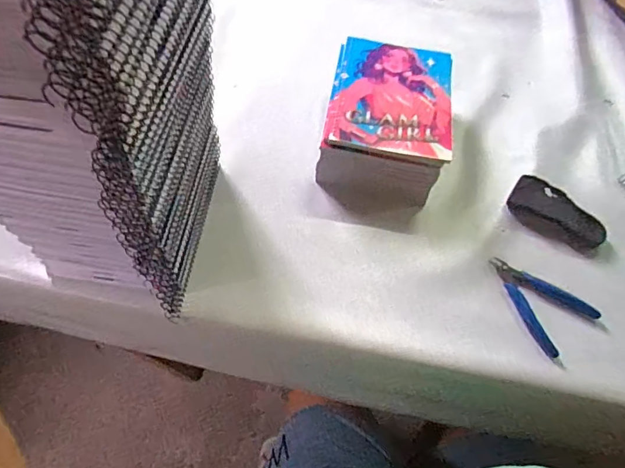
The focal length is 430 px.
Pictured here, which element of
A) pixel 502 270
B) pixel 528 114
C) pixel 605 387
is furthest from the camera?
pixel 528 114

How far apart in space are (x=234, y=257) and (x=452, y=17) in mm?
554

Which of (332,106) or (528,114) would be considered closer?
(332,106)

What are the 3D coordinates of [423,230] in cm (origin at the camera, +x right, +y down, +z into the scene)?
(13.7, -0.3, 55.8)

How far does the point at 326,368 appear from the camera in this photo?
0.591m

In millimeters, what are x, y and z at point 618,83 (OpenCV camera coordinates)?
(478, -234, 743)

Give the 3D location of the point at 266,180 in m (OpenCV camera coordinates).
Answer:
(-0.063, -0.070, 0.573)

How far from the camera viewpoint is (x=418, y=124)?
0.549 metres

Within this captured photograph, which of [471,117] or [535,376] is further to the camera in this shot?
[471,117]

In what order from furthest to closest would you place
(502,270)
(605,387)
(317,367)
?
1. (317,367)
2. (502,270)
3. (605,387)

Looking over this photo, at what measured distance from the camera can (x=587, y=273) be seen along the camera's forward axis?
0.548m

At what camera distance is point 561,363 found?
0.481 m

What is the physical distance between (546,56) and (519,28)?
83mm

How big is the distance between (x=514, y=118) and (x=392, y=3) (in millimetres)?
302

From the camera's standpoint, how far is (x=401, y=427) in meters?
0.551

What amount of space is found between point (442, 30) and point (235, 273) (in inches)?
21.31

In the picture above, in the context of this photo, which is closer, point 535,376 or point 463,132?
point 535,376

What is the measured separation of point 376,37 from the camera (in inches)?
30.11

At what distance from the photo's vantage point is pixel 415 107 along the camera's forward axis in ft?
1.847

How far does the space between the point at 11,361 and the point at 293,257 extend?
46.4cm

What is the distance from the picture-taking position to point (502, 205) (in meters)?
0.576

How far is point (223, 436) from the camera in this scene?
62.1 centimetres

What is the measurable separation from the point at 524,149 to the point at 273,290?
40.9 cm
